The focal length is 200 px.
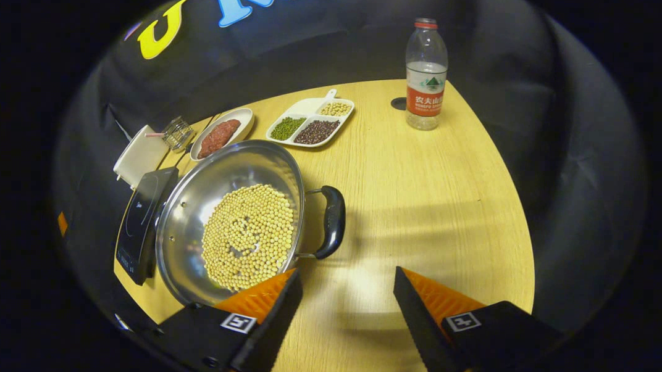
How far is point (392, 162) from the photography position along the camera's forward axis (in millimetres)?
283

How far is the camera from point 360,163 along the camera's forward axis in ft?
0.975

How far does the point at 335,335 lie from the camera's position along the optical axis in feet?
0.521

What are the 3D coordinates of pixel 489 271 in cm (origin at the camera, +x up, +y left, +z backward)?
(-11.0, -17.8, -15.1)

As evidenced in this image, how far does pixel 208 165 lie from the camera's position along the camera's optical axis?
0.983 feet

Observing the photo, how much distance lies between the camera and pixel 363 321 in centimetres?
16.3

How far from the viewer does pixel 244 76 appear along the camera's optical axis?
0.498 m

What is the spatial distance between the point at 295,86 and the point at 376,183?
0.460 m

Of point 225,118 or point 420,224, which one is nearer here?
point 420,224

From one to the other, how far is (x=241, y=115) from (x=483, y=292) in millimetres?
667

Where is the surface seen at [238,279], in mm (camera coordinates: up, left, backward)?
(-146, 134, -228)

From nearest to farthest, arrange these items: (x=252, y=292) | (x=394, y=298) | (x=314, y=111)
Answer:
1. (x=252, y=292)
2. (x=394, y=298)
3. (x=314, y=111)

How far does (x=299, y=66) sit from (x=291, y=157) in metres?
0.422

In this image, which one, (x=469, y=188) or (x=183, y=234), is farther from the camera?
(x=183, y=234)

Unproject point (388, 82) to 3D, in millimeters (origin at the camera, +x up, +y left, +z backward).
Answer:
(321, -147, -452)

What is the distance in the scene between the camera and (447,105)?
1.096ft

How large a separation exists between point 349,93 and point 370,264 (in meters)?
0.442

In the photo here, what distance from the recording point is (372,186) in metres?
0.267

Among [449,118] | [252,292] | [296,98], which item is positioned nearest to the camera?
[252,292]

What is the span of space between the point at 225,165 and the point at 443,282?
0.373m

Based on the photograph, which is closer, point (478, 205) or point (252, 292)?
point (252, 292)

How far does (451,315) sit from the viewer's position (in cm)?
6.4
